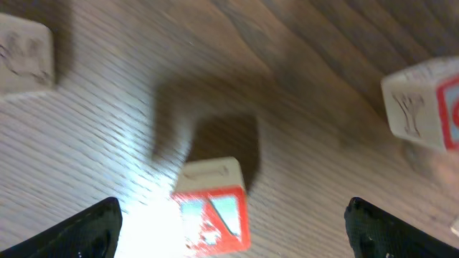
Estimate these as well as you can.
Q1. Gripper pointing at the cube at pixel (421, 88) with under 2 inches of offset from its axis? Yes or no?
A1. no

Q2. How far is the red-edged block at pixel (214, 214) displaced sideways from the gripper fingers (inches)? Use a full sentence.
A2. For the fingers to line up with the red-edged block at pixel (214, 214), the hand should shift 0.2 inches left.

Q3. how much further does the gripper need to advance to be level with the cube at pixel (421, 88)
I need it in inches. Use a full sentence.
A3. To be level with the cube at pixel (421, 88), the gripper must still advance 0.8 inches.

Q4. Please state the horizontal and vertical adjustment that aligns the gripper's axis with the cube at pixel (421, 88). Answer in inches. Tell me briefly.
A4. Move 3.0 inches right and 1.8 inches up.

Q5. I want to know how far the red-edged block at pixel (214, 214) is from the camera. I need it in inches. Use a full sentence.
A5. The red-edged block at pixel (214, 214) appears at a camera distance of 3.6 inches.

